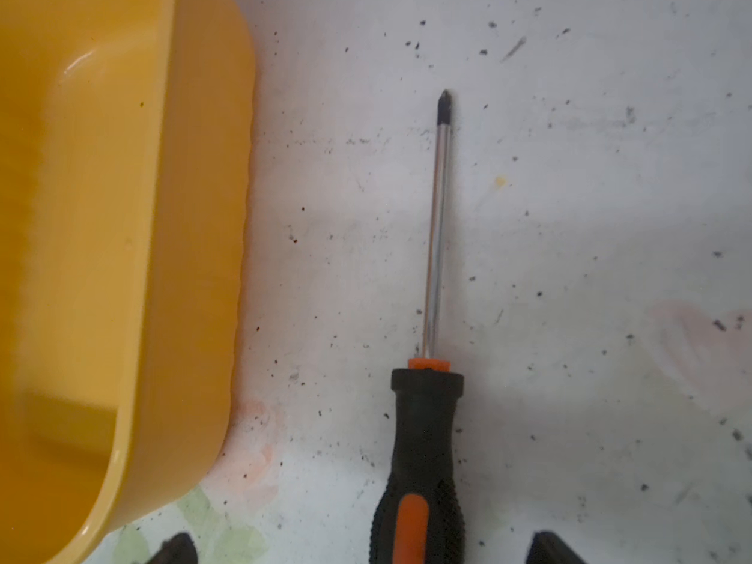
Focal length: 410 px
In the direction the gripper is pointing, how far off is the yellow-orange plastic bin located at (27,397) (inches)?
4 inches in the pointing direction.

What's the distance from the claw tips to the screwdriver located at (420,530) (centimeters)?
3 centimeters away.

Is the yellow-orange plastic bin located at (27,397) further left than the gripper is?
Yes.

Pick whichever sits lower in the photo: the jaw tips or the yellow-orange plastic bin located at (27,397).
In the photo, the jaw tips appear lower than the yellow-orange plastic bin located at (27,397).

